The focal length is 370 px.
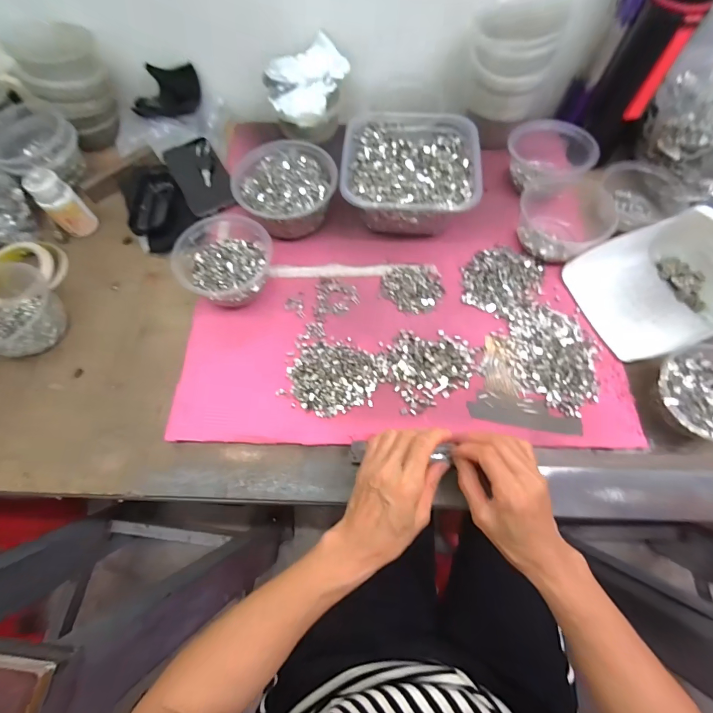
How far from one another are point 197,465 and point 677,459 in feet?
1.704

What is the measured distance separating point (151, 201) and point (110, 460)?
1.216 feet

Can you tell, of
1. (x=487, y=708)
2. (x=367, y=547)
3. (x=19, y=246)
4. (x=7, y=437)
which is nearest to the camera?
(x=367, y=547)

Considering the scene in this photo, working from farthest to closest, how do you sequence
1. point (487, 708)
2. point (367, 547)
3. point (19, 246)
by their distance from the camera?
point (19, 246) > point (487, 708) > point (367, 547)

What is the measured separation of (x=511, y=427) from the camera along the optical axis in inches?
16.26

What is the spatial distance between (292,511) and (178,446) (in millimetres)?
702

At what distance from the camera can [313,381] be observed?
42.4 cm

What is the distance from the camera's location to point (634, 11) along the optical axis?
45.6 centimetres

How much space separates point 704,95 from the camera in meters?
0.459

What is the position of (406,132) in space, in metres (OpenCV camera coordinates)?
(0.071, -0.317, 0.523)

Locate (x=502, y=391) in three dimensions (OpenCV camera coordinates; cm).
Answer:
(16.8, 4.0, 42.6)

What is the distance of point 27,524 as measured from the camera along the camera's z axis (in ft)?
2.888

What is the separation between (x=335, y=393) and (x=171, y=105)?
1.875 feet

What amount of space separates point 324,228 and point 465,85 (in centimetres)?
28.5

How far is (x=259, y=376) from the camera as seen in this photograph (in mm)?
438

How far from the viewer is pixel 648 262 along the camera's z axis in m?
0.495

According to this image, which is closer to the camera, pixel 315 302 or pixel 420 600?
pixel 315 302

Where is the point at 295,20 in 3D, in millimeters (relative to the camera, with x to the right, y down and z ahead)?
(-166, -918, 1009)

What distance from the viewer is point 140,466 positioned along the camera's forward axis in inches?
15.91

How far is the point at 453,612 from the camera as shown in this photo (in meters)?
0.514

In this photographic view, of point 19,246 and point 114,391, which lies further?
point 19,246

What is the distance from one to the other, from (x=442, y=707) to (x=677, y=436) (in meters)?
0.364

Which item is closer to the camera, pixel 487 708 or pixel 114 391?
pixel 487 708
